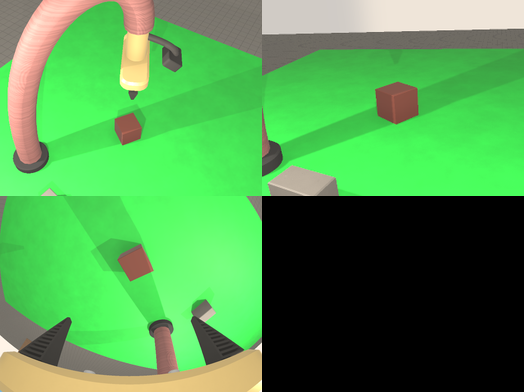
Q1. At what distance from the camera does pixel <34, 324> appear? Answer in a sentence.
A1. The depth at pixel <34, 324> is 1452 millimetres.

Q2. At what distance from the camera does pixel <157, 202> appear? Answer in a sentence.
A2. The depth at pixel <157, 202> is 213 millimetres.

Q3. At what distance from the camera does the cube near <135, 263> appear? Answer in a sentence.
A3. The depth at the cube near <135, 263> is 239 millimetres.

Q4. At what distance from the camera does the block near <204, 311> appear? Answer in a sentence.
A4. The depth at the block near <204, 311> is 324 millimetres.

